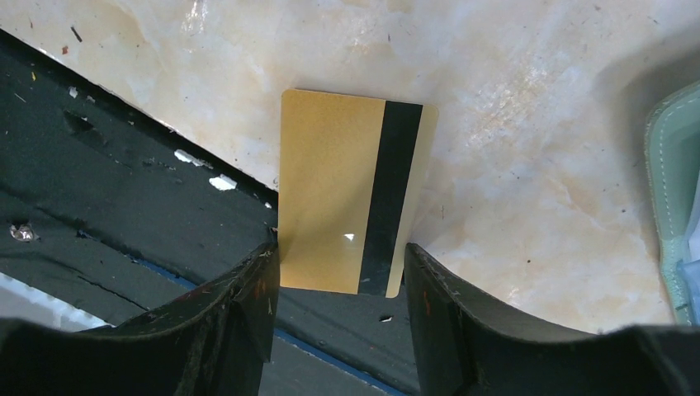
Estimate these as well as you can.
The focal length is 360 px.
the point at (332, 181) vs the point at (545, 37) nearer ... point at (545, 37)
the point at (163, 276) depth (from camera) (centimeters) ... 16
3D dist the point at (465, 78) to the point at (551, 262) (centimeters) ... 8
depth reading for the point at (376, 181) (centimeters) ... 13
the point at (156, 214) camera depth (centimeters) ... 15
